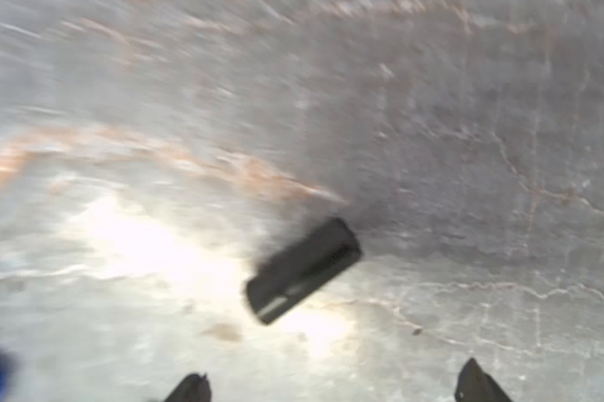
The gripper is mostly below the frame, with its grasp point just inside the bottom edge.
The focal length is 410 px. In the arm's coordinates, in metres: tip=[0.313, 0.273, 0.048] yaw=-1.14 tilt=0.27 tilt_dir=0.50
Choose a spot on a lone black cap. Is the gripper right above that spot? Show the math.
Lone black cap: pixel (302, 269)
Going straight down, the gripper lands at: (334, 310)
Gap right in the picture ≈ -0.008 m
Gap up in the picture ≈ 0.018 m
Picture right, in the arm's axes = (cos(yaw), sin(yaw)) = (cos(-1.14), sin(-1.14)) = (0.418, -0.909)
Picture up, in the arm's axes = (-sin(yaw), cos(yaw)) = (0.909, 0.418)
Move = gap right × picture right + gap up × picture up = -0.008 × (0.418, -0.909) + 0.018 × (0.909, 0.418) = (0.013, 0.015) m
New position = tip + move = (0.313, 0.273) + (0.013, 0.015) = (0.326, 0.288) m
Distance to move = √(0.013² + 0.015²) = 0.01985 m
Lined up (within 0.02 m)? 0.01985 < 0.02, so yes
